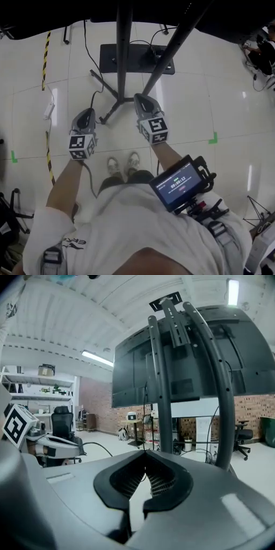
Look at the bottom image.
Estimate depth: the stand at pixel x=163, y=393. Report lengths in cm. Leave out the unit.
26

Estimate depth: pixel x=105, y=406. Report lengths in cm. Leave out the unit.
392

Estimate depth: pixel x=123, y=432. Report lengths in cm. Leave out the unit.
277

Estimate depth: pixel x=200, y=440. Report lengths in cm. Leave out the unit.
134

